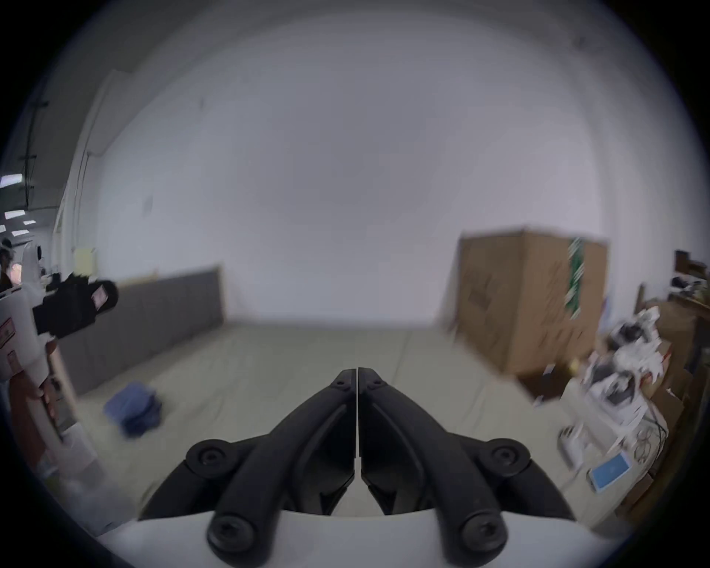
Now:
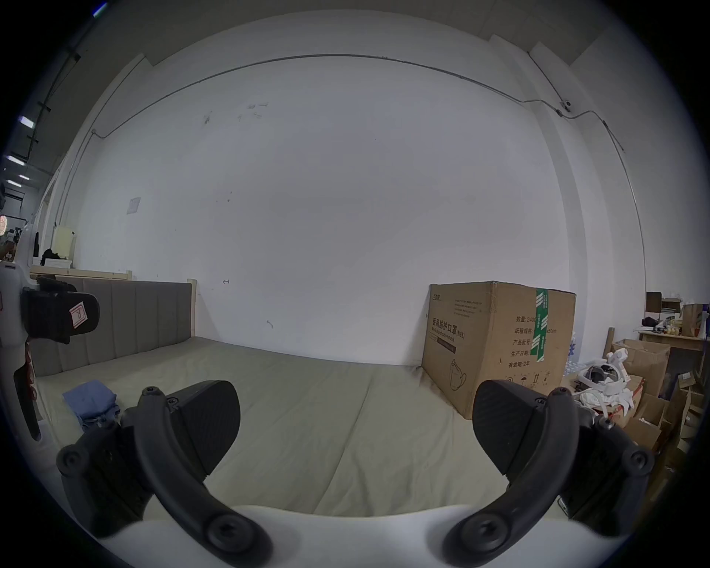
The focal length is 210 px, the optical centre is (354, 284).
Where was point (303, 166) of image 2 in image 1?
[310, 133]
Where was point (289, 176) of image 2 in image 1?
[297, 145]
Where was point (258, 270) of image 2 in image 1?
[281, 243]
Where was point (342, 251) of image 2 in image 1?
[363, 211]
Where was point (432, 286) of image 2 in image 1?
[462, 235]
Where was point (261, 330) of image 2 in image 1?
[293, 301]
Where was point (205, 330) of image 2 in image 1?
[238, 310]
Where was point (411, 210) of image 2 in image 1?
[430, 161]
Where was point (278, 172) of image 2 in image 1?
[285, 142]
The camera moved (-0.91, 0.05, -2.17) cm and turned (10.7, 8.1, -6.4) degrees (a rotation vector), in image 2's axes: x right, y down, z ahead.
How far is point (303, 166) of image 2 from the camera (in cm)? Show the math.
Match in image 1: (310, 133)
Lens distortion: too large to triangulate
Depth ≈ 120.1 cm
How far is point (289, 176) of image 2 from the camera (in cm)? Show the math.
Match in image 1: (297, 145)
Lens distortion: too large to triangulate
Depth ≈ 119.7 cm
